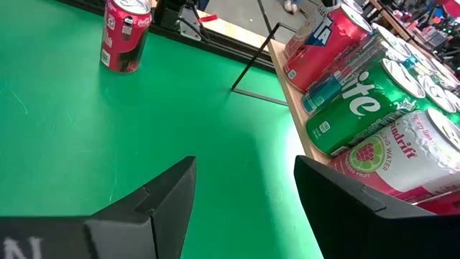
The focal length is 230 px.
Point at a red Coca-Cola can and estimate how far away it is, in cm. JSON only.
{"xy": [126, 15], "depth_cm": 32.7}
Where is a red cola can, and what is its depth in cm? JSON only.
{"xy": [343, 29], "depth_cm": 30.3}
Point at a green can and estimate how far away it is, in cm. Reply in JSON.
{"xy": [379, 96], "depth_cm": 23.2}
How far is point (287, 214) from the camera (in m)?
0.411
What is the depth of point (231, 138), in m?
0.451
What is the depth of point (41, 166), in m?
0.277
